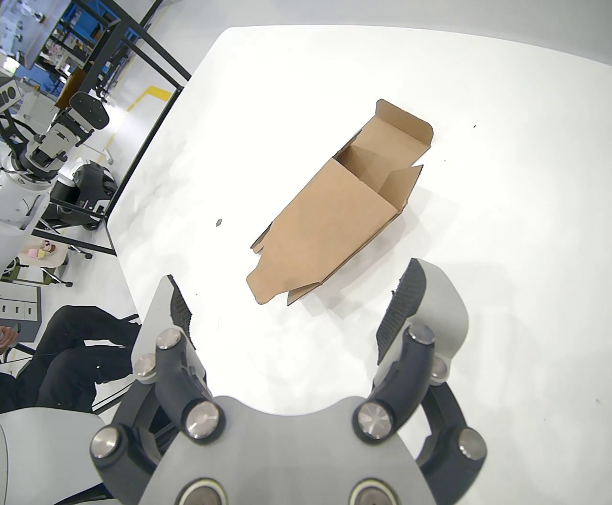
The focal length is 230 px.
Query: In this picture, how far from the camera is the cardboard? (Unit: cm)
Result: about 18.5 centimeters
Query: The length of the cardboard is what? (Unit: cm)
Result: about 24.3 centimeters
